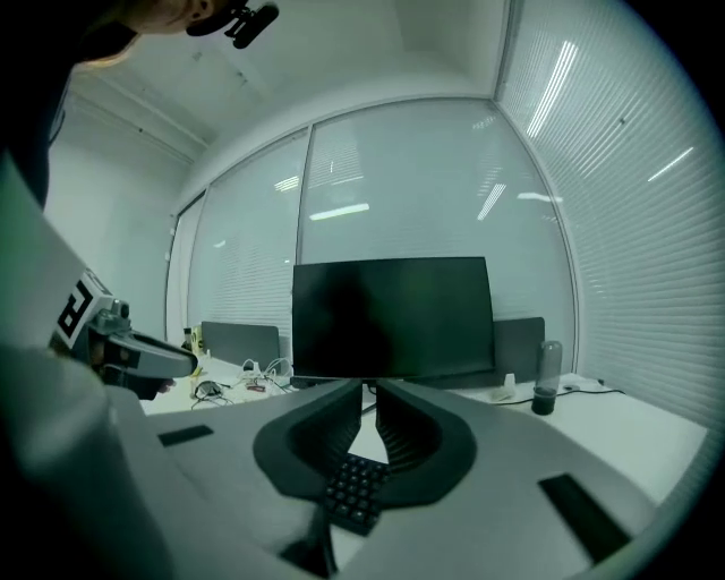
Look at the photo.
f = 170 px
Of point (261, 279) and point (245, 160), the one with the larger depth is point (245, 160).
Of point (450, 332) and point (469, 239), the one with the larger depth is point (469, 239).
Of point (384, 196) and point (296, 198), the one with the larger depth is point (296, 198).
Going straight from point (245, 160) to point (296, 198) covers 0.930 m.
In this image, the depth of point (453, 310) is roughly 0.466 m.
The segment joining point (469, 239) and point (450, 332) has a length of 0.396 m.
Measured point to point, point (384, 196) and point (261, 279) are 0.779 m apart.
